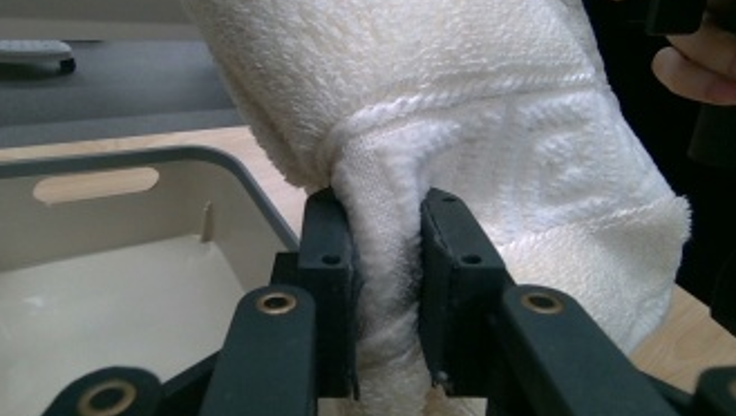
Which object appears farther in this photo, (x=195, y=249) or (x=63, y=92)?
(x=63, y=92)

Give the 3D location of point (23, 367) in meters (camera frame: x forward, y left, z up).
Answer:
(0.281, 0.211, -0.098)

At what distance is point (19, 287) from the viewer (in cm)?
32.0

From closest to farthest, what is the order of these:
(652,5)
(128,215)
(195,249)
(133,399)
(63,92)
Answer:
(133,399) → (652,5) → (128,215) → (195,249) → (63,92)

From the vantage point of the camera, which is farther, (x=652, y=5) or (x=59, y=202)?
(x=59, y=202)

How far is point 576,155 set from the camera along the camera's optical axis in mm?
130

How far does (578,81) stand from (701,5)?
0.289 feet

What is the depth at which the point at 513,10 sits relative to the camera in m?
0.120

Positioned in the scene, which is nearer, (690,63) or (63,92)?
(690,63)

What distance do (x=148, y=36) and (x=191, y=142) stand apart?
106.3 cm

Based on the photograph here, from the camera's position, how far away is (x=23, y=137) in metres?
1.316

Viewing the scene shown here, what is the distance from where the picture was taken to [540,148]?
0.411 feet

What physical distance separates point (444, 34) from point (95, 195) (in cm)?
32.2

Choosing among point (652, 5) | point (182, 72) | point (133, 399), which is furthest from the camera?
point (182, 72)

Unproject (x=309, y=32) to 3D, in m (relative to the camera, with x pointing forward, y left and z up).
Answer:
(0.091, 0.011, 0.033)

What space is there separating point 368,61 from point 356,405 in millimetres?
65

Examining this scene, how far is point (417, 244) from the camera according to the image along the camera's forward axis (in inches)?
3.70

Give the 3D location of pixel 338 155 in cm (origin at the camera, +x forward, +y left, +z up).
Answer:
(9.2, 0.6, 1.0)

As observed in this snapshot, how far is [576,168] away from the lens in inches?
5.14

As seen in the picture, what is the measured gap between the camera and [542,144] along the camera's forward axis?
4.95 inches

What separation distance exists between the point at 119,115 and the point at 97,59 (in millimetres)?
437

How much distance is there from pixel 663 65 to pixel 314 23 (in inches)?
6.94

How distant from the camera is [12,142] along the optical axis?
50.85 inches
